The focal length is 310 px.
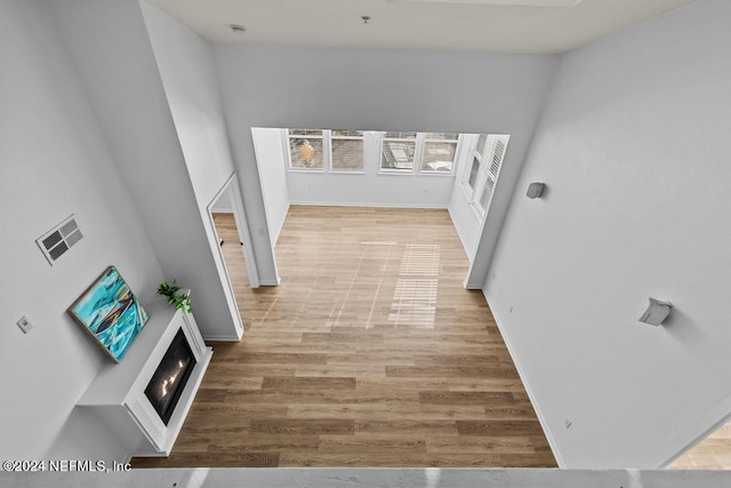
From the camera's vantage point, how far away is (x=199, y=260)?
10.9 ft

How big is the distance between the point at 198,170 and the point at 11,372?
1881 millimetres

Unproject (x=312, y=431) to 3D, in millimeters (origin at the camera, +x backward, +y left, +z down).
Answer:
(-3209, 544, 1919)

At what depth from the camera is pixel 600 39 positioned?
102 inches

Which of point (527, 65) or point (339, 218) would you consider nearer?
point (527, 65)

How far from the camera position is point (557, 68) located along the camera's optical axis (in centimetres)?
323

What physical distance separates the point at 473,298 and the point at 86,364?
4.62m

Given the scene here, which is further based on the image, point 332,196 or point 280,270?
point 332,196

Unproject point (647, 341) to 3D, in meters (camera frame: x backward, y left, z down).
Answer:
(-2.12, -1.90, 0.66)

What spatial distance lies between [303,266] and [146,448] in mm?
3120

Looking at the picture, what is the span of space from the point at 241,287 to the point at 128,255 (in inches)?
87.9

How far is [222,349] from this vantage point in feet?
13.1

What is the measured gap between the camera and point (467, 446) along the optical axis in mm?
3145

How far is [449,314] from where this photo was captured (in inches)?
182

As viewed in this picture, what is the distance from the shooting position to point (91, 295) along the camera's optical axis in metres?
2.43

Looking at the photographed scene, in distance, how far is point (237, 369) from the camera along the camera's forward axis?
3771 mm

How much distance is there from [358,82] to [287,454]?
383cm

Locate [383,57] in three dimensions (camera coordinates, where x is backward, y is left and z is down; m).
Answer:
(-3.21, -0.18, -1.90)

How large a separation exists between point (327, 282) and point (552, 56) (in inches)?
161

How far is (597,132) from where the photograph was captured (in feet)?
8.65

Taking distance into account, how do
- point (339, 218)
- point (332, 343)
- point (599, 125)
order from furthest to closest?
point (339, 218) → point (332, 343) → point (599, 125)

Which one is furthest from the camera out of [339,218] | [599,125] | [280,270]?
[339,218]

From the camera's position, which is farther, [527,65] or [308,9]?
[527,65]
